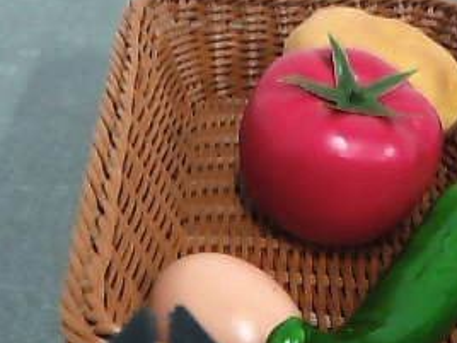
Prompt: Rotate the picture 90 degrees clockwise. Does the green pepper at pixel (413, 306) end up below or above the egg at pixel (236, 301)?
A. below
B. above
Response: A

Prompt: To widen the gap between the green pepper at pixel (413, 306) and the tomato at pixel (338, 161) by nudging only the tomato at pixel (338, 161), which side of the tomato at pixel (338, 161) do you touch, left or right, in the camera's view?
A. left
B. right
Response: B

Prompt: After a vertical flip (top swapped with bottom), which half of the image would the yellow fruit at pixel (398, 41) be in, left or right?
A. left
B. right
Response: B

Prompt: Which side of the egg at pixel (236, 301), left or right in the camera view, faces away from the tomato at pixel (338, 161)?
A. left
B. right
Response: A

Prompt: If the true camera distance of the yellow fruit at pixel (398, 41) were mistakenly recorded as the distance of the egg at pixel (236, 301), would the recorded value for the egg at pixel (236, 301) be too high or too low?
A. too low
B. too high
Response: B

